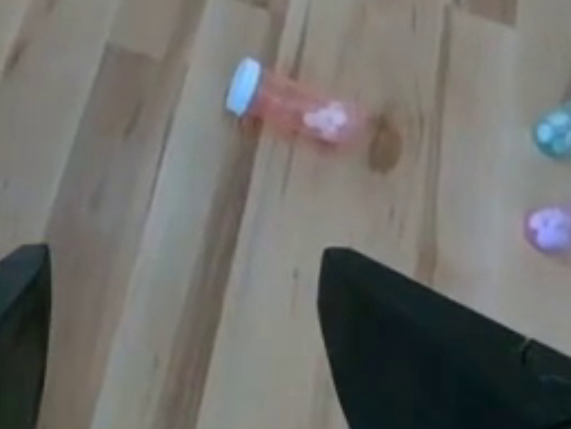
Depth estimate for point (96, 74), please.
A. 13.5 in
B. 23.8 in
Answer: A
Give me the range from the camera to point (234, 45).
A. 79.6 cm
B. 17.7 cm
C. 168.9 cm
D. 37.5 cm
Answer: D
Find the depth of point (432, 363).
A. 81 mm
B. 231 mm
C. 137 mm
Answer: A
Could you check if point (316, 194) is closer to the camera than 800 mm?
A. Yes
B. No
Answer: A
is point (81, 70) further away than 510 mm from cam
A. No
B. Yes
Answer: A
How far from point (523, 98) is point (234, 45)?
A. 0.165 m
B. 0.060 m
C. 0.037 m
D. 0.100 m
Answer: A
